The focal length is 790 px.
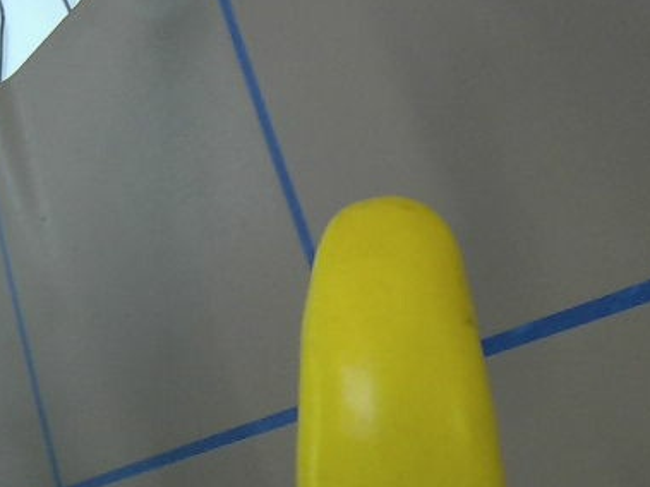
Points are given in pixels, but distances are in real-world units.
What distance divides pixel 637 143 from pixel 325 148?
20.4cm

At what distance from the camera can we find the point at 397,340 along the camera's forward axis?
147 millimetres

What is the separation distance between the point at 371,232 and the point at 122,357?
0.550 meters

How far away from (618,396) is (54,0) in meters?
0.785

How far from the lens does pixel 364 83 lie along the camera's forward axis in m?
0.491

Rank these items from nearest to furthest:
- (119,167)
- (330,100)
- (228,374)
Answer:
(330,100), (228,374), (119,167)

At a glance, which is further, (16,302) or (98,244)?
(16,302)

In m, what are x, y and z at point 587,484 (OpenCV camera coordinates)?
(0.135, 0.123, 0.411)

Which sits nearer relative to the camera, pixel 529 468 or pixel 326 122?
pixel 529 468

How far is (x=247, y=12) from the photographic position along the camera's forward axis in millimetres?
555

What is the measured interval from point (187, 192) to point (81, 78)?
0.584 ft

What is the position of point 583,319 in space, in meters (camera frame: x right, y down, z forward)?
(0.133, 0.039, 0.406)

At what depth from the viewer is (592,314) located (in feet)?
1.322

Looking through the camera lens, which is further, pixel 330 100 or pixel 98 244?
pixel 98 244

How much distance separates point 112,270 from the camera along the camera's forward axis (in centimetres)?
68.4

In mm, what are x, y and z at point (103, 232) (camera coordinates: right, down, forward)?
(-192, -10, 691)

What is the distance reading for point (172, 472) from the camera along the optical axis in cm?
64.4

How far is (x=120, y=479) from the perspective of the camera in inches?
27.26

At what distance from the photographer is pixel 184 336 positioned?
0.624 metres

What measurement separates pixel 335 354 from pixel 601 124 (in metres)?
0.289

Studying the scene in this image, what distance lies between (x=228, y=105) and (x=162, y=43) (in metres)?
0.095

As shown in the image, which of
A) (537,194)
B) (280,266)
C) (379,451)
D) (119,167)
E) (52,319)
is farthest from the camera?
(52,319)

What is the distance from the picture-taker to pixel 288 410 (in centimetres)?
55.1
